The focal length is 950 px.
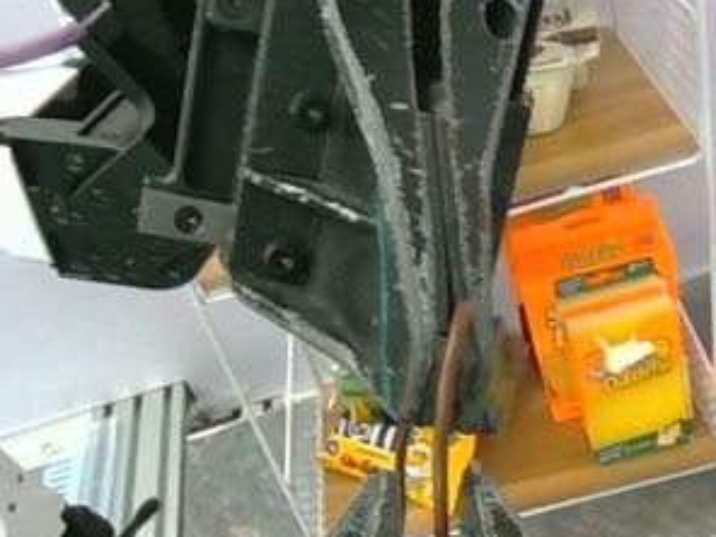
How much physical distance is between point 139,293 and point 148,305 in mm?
16

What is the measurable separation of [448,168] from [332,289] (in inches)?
1.56

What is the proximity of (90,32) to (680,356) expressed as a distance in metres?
0.447

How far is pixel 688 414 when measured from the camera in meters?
0.629

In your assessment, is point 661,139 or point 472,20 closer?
point 472,20

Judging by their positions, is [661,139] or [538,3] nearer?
[538,3]

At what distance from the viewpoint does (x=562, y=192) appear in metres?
0.529

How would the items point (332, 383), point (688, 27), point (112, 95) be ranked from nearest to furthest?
point (112, 95) → point (688, 27) → point (332, 383)

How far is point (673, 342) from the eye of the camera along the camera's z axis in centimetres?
59.9

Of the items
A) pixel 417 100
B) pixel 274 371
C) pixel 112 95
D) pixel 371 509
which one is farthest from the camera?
pixel 274 371

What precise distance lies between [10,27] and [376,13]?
62.2 cm

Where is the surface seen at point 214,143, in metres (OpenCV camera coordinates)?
(-0.030, -0.026, 0.210)

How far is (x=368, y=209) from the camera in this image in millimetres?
176

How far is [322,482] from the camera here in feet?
2.367

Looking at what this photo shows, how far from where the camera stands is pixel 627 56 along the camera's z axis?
0.619 m

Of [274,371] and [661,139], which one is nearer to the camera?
[661,139]

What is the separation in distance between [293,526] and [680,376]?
1.018ft

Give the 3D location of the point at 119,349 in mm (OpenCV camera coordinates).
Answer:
(-218, 77, 889)

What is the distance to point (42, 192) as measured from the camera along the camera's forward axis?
324 millimetres

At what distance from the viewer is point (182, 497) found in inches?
30.66

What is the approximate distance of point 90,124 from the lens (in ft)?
1.033

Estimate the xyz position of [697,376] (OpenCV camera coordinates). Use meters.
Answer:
(0.239, 0.075, 0.643)

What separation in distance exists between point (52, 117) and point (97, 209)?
0.035 m
